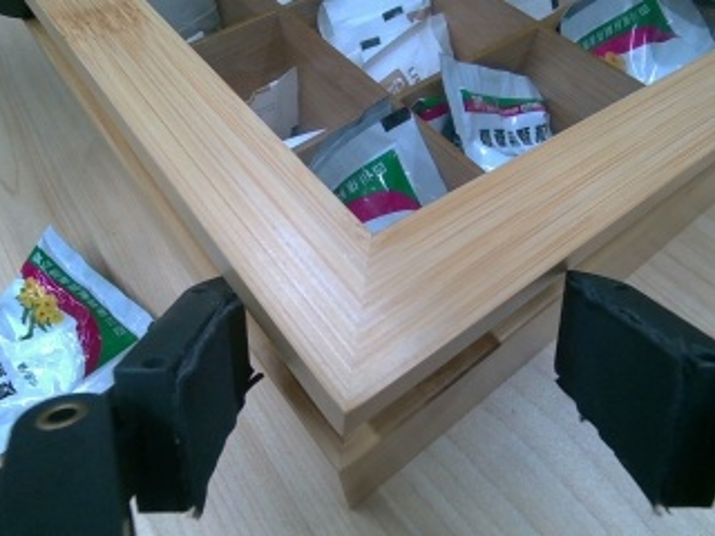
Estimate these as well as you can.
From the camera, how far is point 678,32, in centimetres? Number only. 19.4
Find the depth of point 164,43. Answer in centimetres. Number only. 11.6
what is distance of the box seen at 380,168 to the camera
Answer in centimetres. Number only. 15.1
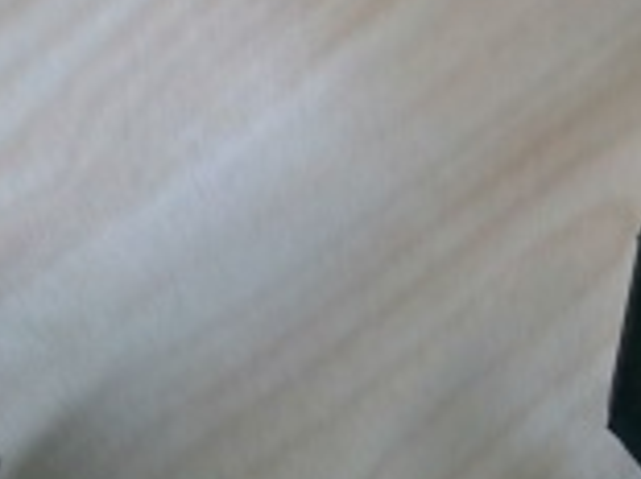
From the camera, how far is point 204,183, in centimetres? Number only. 12.8
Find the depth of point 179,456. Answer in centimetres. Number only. 10.9
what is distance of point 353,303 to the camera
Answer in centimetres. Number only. 12.2
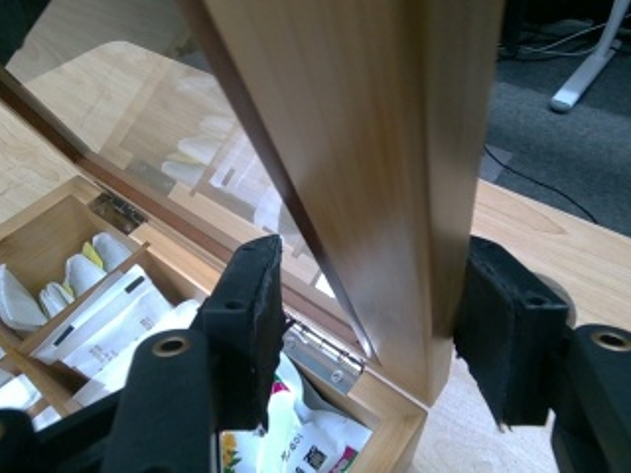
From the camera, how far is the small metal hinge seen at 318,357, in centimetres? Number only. 16.9
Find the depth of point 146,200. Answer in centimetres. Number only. 21.7
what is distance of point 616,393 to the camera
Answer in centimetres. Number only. 5.3
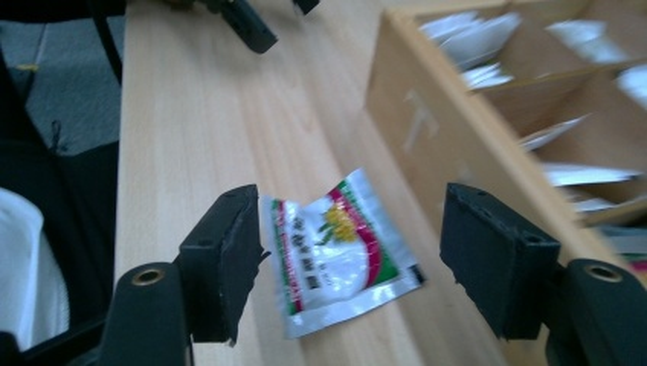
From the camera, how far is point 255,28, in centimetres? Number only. 23.8
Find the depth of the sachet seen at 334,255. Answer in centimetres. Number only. 17.2
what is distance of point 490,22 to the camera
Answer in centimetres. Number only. 19.1
